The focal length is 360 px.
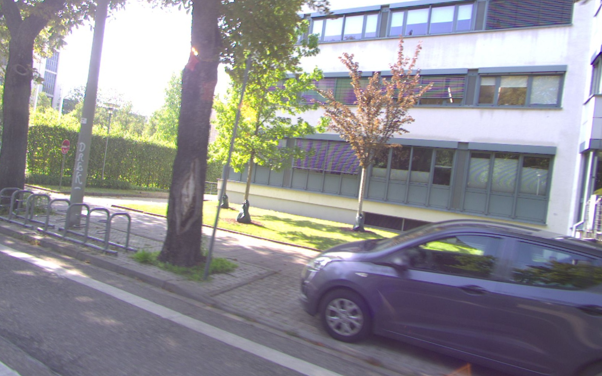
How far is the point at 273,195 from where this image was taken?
19244mm

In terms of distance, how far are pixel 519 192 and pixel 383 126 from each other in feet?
19.8

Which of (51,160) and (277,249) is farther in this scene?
(51,160)

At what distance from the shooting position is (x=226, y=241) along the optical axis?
9.04 m

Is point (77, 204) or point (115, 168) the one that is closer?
point (77, 204)

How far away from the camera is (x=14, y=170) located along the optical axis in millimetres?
8614

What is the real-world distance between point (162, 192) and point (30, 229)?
16356 millimetres

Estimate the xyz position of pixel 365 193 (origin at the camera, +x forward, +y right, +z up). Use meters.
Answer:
(17.29, 3.02, -0.25)

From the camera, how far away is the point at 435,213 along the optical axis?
15848 millimetres

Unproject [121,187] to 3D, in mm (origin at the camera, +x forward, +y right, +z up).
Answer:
(20210, -10229, 21)

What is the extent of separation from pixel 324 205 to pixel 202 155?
12508 mm

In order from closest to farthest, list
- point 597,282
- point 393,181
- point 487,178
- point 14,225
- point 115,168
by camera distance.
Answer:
point 597,282 → point 14,225 → point 487,178 → point 393,181 → point 115,168

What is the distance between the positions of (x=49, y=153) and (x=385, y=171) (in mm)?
16172

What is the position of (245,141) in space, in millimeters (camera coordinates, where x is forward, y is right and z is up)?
(12005, -1836, 1478)

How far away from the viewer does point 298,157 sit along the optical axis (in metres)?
12.3

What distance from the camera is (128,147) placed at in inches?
814

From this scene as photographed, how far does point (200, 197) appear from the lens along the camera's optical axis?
592 centimetres

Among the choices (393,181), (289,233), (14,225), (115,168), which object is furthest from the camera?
(115,168)

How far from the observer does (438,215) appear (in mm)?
15809

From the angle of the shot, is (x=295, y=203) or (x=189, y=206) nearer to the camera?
(x=189, y=206)

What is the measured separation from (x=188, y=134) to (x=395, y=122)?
32.0ft

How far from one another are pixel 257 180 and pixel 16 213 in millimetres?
12178

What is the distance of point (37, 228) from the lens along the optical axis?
7.40 meters
